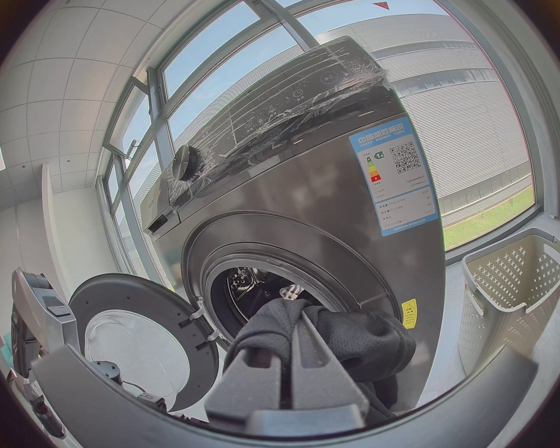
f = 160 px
Q: How much extra depth does the spot at (232, 153) have over the spot at (326, 132)? No need to be exact.
A: 40 mm
Q: In the actual world, the spot at (296, 104) is how far from the spot at (269, 187)? No need to be exact.
A: 99 mm
Q: How far does the camera sit from the spot at (341, 163)? No need to be exact.
A: 149 mm
Q: Work out how far the spot at (269, 187) is from the camera's viewpoint. No need to be exact.
A: 188 mm
Q: How far does the spot at (392, 152) sit from the spot at (232, 153)? No need to be exact.
A: 182 mm
